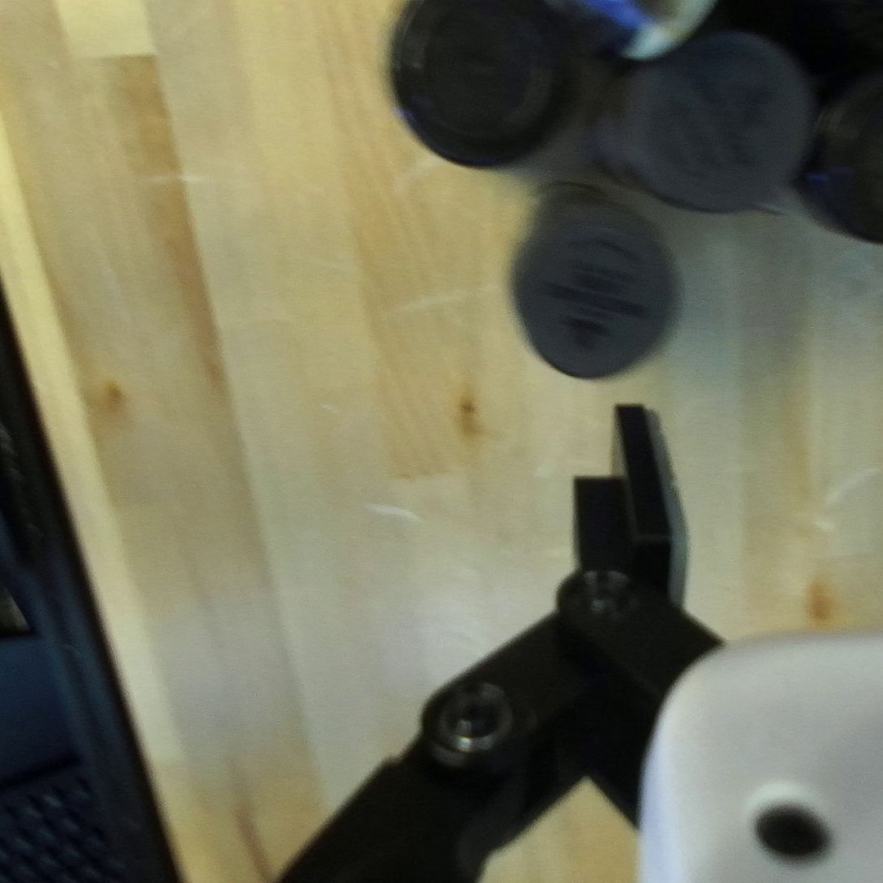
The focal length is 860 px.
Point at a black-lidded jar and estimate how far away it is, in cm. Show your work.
Position in the image: (707, 111)
Opposite edges: (619, 77), (802, 158)
Span in pixels = sqrt((802 - 619)**2 + (158 - 77)**2) = 200 px
True span ~ 4.8 cm
Depth = focal length * true span / span in pixels = 860 * 4.8 / 200 = 20.6 cm
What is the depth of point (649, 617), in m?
0.111
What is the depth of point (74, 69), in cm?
29.3
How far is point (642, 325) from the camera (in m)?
0.216
